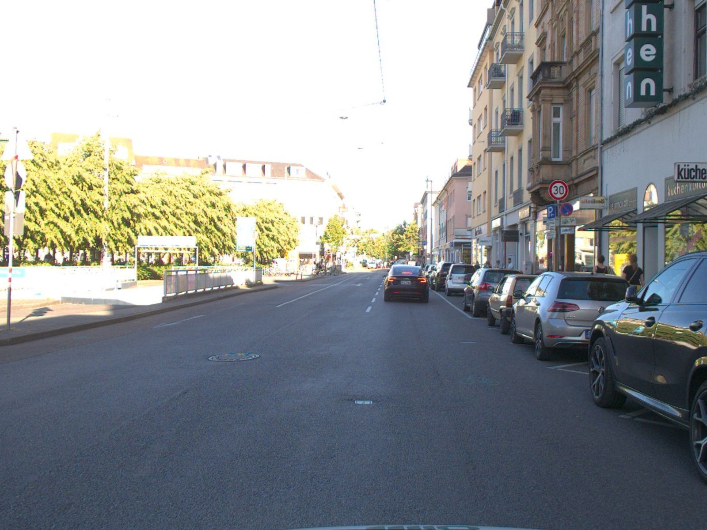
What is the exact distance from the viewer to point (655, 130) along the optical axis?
61.7 ft

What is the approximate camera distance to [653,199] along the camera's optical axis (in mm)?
19423

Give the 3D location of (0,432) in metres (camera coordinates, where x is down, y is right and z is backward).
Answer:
(1.40, -3.09, -6.39)

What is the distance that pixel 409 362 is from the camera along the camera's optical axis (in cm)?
1070

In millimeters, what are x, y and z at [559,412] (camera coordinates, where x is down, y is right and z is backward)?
(1463, 2137, -7323)

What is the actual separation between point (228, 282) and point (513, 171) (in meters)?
17.6

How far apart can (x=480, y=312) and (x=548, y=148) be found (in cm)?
910

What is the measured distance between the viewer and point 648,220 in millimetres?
19244

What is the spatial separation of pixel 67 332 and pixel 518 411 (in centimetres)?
1209

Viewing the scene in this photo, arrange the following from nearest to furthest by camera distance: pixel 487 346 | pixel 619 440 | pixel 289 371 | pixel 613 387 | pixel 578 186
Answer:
pixel 619 440, pixel 613 387, pixel 289 371, pixel 487 346, pixel 578 186

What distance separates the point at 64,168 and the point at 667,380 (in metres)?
41.8

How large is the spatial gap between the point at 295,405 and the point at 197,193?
48.9 metres

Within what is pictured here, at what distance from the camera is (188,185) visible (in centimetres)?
5296

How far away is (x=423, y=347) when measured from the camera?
12673mm

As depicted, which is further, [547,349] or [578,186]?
[578,186]

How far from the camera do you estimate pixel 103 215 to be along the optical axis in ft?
144

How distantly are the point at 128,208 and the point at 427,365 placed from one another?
3764 cm

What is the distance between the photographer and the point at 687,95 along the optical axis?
16.3 meters

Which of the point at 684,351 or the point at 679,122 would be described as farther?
the point at 679,122

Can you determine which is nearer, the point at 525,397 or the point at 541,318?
the point at 525,397

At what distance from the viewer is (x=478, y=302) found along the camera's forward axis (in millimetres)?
21846

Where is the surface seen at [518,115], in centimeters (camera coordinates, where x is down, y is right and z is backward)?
(-781, 903, -3869)

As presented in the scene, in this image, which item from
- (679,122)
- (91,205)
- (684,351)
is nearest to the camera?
(684,351)
